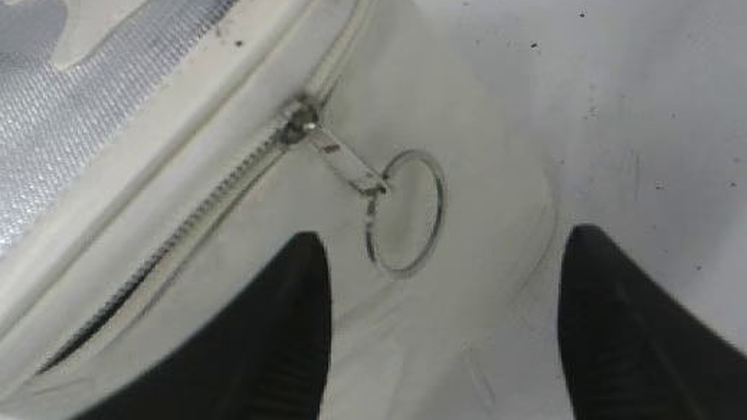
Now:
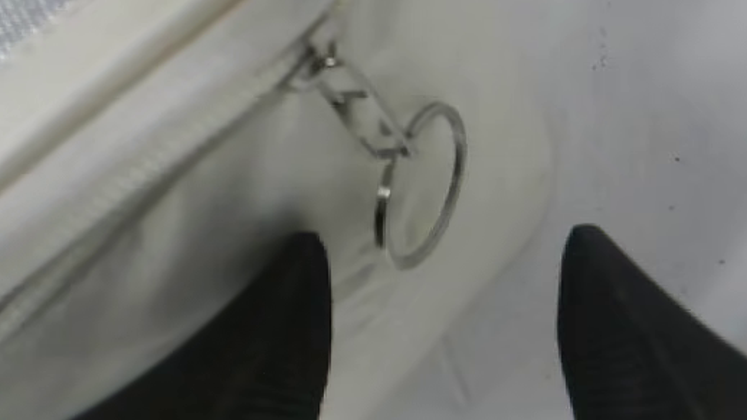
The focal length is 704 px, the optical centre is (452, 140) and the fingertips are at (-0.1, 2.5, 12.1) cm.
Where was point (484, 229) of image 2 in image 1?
[491, 253]
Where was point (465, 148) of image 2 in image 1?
[443, 181]
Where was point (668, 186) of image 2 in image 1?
[654, 208]
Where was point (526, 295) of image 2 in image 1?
[538, 311]
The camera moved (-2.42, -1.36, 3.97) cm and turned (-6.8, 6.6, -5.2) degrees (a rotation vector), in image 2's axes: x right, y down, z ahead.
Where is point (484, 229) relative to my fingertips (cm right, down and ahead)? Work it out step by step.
Same point in image 1: (491, 253)
Lens distortion: small
Without the rotation = (491, 253) rotated by (6.8, -6.6, 5.2) degrees = (403, 168)
Shift in x = 403 - 484 = -81 px
Pixels from centre = 403 - 452 = -49 px
Depth = (focal length · move right - pixels from centre · move ahead) / shift = (704 · (-2.42) - (-49) · 3.97) / (-81) = (-1703.68 - (-194.53)) / (-81) = -1509.15 / (-81) = 18.6 cm
Right of the camera = (x - centre x) · depth / focal length = (484 - 452) · 18.6 / 704 = 0.8 cm
Down from the camera = (y - centre y) · depth / focal length = (229 - 140) · 18.6 / 704 = 2.4 cm
Offset = (right, down, depth) - fingertips = (0.8, 2.4, 18.6) - (-0.1, 2.5, 12.1) = (0.9, -0.1, 6.5) cm
Is that point where the fingertips would close? no
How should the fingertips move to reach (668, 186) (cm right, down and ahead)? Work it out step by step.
Same point in image 1: (654, 208)
Lens distortion: small
Without the rotation = (654, 208) rotated by (6.8, -6.6, 5.2) degrees = (565, 137)
Shift in x = 565 - 668 = -103 px
Pixels from centre = 565 - 452 = 113 px
Depth = (focal length · move right - pixels from centre · move ahead) / shift = (704 · (-2.42) - 113 · 3.97) / (-103) = (-1703.68 - 448.61) / (-103) = -2152.29 / (-103) = 20.9 cm
Right of the camera = (x - centre x) · depth / focal length = (668 - 452) · 20.9 / 704 = 6.4 cm
Down from the camera = (y - centre y) · depth / focal length = (186 - 140) · 20.9 / 704 = 1.4 cm
Offset = (right, down, depth) - fingertips = (6.4, 1.4, 20.9) - (-0.1, 2.5, 12.1) = (6.5, -1.1, 8.8) cm
Is that point where the fingertips would close? no
